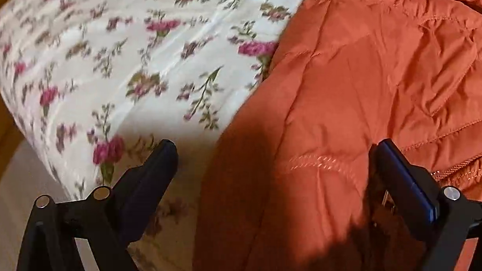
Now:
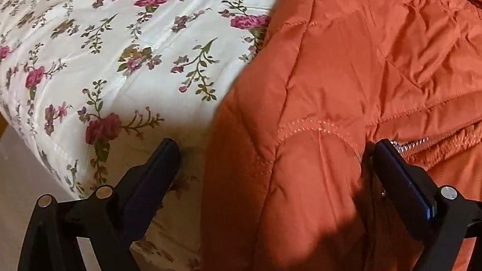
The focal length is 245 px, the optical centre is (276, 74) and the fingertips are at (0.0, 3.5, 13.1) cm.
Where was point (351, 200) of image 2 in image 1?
[347, 234]
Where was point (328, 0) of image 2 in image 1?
[336, 26]
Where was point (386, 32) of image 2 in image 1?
[399, 57]
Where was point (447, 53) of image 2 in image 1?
[463, 76]
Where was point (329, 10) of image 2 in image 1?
[336, 36]
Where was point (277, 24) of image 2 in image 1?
[281, 53]
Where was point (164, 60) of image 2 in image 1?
[171, 87]
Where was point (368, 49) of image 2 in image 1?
[377, 77]
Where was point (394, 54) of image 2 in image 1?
[406, 81]
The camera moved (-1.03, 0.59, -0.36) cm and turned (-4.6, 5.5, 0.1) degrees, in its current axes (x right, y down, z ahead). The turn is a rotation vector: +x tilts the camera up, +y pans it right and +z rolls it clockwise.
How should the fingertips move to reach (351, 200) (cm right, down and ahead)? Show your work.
Match in image 1: (347, 234)
Lens distortion: too large to triangulate
Depth ~ 8.6 cm
Right of the camera ~ 3.0 cm
Down from the camera ~ 5.0 cm
Offset = (right, down, depth) - fingertips = (3.0, 5.0, 8.6) - (0.0, 3.5, 13.1) = (3.0, 1.5, -4.5) cm
Between the fingers? maybe
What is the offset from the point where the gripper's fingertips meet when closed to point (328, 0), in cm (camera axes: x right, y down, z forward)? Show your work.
Match in image 1: (336, 26)
Lens distortion: small
With the camera's turn undone = (336, 26) rotated by (4.6, -5.5, -0.1) degrees = (312, 6)
Parallax in x = 312 - 328 = -16 px
Pixels from centre = 312 - 276 = 36 px
Depth = (focal length * move right - pixels from centre * move ahead) / parallax = (245 * (-1.03) - 36 * (-0.36)) / (-16) = (-252.35 - (-12.96)) / (-16) = -239.39 / (-16) = 15.0 cm
Right of the camera ~ 3.3 cm
Down from the camera ~ -4.7 cm
Offset = (right, down, depth) - fingertips = (3.3, -4.7, 15.0) - (0.0, 3.5, 13.1) = (3.3, -8.2, 1.9) cm
Between the fingers? no
